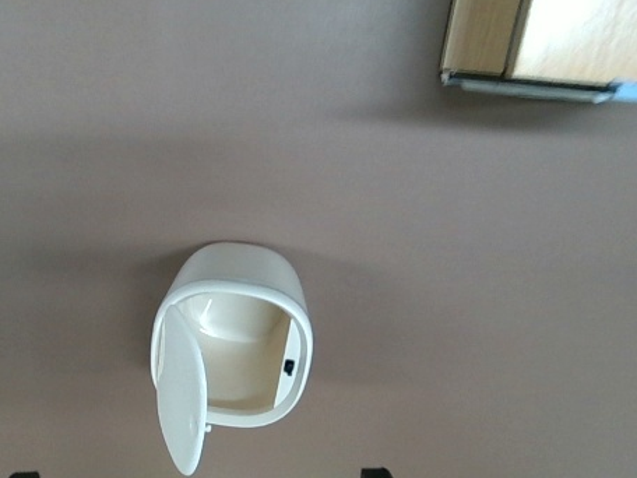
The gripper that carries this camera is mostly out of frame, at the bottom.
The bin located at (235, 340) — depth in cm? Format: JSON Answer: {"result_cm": 52.7}
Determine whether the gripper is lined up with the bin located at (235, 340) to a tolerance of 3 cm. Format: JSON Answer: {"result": false}
